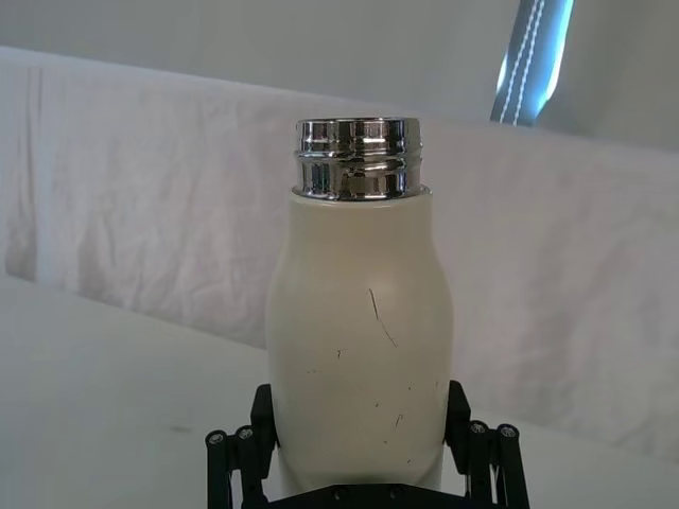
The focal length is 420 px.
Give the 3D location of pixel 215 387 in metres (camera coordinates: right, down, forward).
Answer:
(-0.130, 0.129, 0.426)

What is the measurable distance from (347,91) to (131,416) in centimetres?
59.5

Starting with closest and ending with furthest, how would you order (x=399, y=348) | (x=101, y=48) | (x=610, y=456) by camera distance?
(x=399, y=348) < (x=610, y=456) < (x=101, y=48)

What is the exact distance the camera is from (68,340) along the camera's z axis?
1.508 ft

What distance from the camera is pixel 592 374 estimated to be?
49.2cm

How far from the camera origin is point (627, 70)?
630mm

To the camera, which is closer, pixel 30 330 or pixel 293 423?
pixel 293 423

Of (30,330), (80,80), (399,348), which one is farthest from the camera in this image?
(80,80)

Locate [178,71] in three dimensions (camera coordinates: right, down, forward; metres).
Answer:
(-0.315, -0.364, 0.795)

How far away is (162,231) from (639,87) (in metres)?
0.743

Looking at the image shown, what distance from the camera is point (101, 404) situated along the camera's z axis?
0.374m

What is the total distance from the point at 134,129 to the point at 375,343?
55.2cm

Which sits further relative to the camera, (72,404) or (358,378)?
(72,404)

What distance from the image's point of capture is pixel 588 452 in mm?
423

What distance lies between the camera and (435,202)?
487 millimetres

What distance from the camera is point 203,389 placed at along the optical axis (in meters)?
0.419

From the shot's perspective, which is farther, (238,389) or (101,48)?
(101,48)

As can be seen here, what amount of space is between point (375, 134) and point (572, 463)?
0.425 m

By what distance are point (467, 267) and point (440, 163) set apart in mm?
126

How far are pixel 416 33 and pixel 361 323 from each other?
659mm

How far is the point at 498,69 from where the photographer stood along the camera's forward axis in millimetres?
644

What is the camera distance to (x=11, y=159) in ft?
2.004

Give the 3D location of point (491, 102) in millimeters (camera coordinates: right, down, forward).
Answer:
(237, -253, 662)
